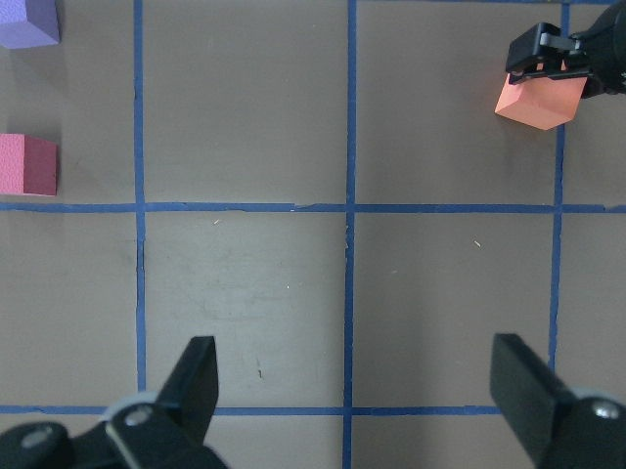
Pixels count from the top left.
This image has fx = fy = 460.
would 200 millimetres of forward travel leave the gripper short of the orange block
Options: No | Yes
Answer:
Yes
State whether the orange block appears left or right of the gripper.
Options: left | right
Answer:
right
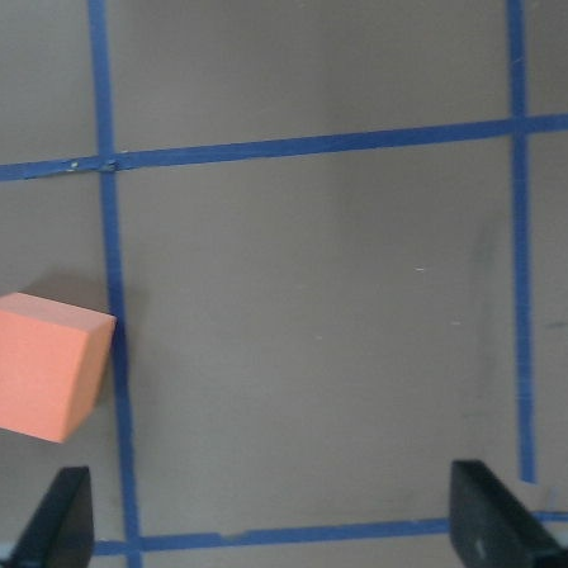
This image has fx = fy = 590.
would 80 millimetres of forward travel leave the gripper short of the orange block
Options: Yes | No
Answer:
Yes
State whether the orange block appears left or right of the gripper.
Options: left | right
Answer:
left
